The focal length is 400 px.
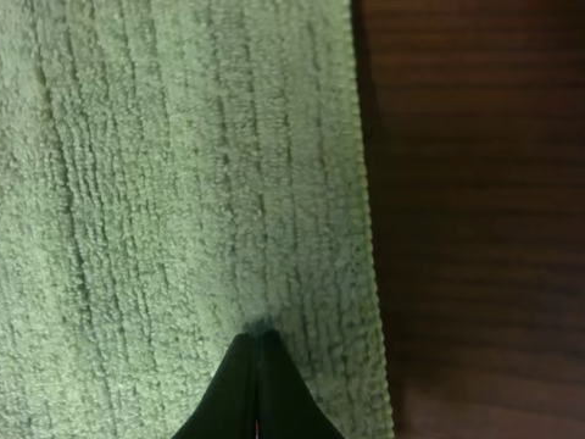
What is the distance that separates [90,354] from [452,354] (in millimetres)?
93

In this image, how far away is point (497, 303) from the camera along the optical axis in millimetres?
95

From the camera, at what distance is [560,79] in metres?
0.087

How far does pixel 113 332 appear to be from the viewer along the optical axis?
0.101 m

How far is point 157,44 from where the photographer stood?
90mm

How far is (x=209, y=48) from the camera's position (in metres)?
0.088

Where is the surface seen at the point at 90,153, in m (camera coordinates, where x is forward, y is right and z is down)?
(0.094, -0.050, -0.017)

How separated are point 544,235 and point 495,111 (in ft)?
0.096

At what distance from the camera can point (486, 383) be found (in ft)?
0.323

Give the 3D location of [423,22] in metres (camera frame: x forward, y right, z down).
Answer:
(0.087, 0.028, -0.042)

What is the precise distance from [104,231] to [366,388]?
7.7 cm

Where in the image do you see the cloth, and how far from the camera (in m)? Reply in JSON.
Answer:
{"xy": [109, 183], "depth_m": 0.094}

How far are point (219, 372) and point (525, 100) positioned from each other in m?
0.083

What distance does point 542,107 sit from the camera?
8.8 cm

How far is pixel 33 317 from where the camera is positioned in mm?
102
